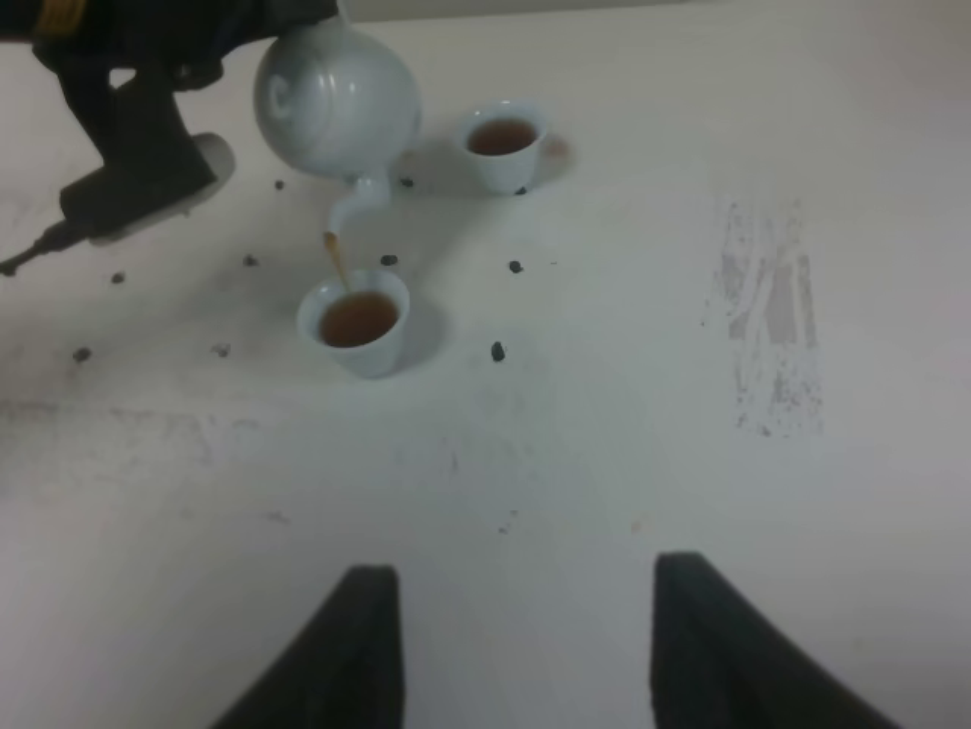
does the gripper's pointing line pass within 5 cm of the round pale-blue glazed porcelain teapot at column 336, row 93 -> No.
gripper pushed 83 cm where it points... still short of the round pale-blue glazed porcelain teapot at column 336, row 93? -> No.
